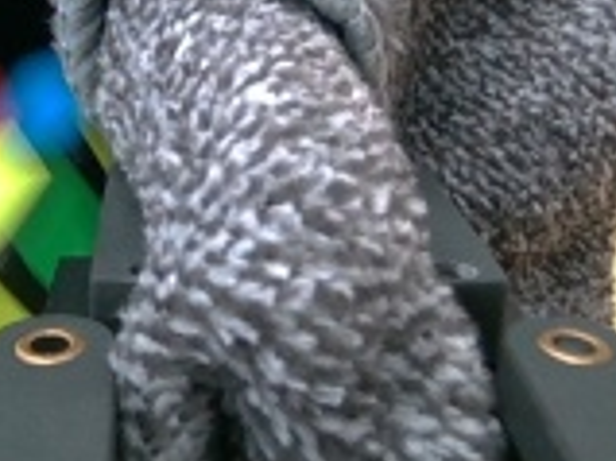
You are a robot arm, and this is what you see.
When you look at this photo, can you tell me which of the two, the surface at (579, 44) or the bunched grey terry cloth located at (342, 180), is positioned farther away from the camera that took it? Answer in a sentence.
Checking the surface at (579, 44) against the bunched grey terry cloth located at (342, 180), the farther from the camera turns out to be the surface at (579, 44).
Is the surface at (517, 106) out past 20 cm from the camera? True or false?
false
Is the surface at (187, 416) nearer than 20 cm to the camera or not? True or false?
true
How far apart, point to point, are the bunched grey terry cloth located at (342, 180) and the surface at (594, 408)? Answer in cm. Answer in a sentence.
The straight-line distance between the bunched grey terry cloth located at (342, 180) and the surface at (594, 408) is 2.6 cm.
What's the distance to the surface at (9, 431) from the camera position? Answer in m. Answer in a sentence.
Measured from the camera, the surface at (9, 431) is 0.061 m away.
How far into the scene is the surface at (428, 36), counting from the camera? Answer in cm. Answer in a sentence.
The range from the camera to the surface at (428, 36) is 10.5 cm.
